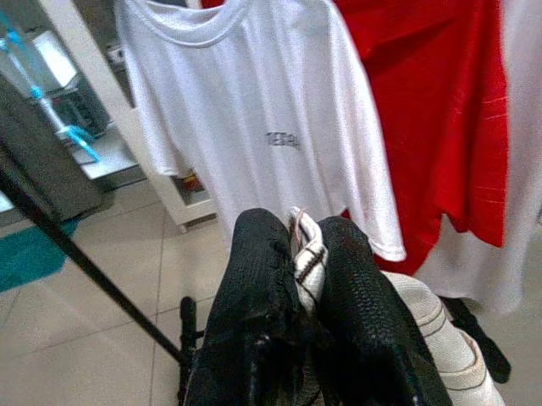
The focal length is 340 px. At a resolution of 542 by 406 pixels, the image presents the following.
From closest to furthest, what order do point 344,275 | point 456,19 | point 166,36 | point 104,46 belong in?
point 344,275
point 456,19
point 166,36
point 104,46

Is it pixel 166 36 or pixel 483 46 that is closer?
pixel 483 46

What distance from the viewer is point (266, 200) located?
1.747 feet

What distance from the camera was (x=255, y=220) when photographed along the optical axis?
0.084 meters

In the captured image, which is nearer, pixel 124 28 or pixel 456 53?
pixel 456 53

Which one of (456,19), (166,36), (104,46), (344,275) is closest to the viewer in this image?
(344,275)

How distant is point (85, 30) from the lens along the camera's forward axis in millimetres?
796

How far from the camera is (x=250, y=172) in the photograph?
0.513 meters

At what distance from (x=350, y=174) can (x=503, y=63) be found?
0.165 meters

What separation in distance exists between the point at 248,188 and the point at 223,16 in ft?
0.833

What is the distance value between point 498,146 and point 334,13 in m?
0.207

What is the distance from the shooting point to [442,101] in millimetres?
335

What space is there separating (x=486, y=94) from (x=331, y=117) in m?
0.143

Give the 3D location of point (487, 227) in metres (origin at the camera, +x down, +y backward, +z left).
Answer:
(0.030, -0.387, -0.246)

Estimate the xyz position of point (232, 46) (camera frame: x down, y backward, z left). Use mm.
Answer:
(-170, -378, 42)

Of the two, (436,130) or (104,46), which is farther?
(104,46)

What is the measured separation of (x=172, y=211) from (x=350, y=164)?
877mm

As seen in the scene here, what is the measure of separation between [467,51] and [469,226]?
203 mm

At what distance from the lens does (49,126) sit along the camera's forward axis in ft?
3.748

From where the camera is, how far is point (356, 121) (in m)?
0.323

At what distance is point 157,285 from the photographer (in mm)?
1070

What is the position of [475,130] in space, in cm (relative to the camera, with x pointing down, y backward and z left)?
(-7.1, -34.3, -20.6)

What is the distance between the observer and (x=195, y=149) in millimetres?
576
